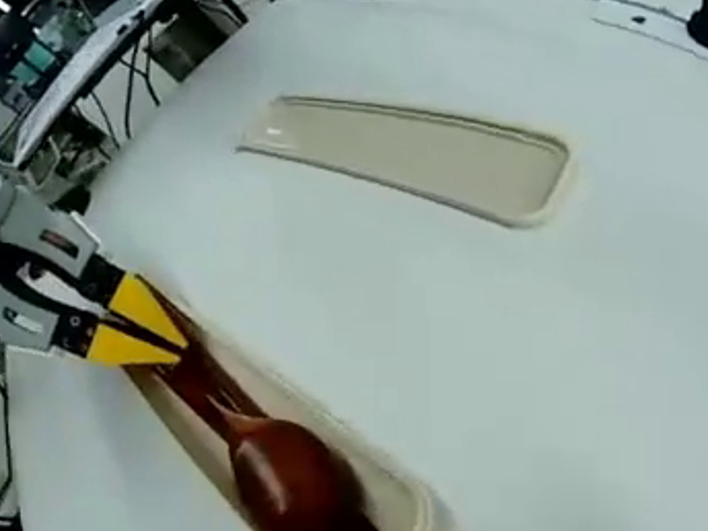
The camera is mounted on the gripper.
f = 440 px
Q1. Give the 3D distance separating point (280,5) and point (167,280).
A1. Around 0.421 m.

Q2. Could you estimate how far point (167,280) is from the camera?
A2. It's about 0.269 m away.

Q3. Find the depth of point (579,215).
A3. Depth: 0.165 m.

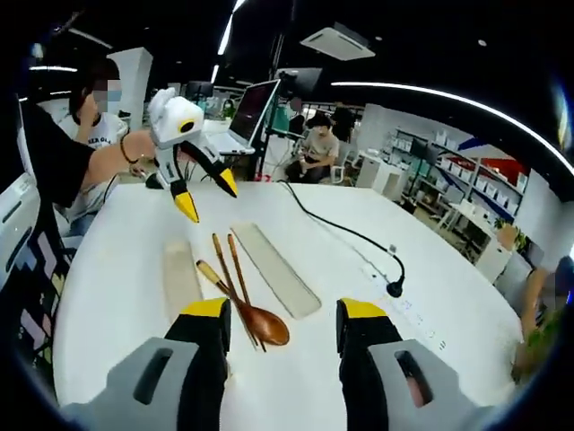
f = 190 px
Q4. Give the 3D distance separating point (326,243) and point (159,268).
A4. Around 0.341 m.

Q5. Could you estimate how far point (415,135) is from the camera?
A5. It's about 3.676 m away.

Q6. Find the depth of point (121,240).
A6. Depth: 0.266 m.

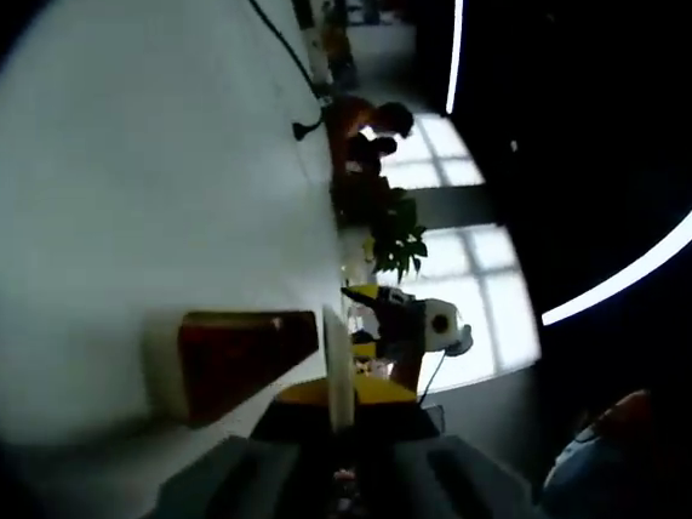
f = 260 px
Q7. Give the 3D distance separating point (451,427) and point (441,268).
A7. Around 1.762 m.

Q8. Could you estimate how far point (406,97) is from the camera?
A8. It's about 3.932 m away.

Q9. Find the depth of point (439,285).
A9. Depth: 2.624 m.

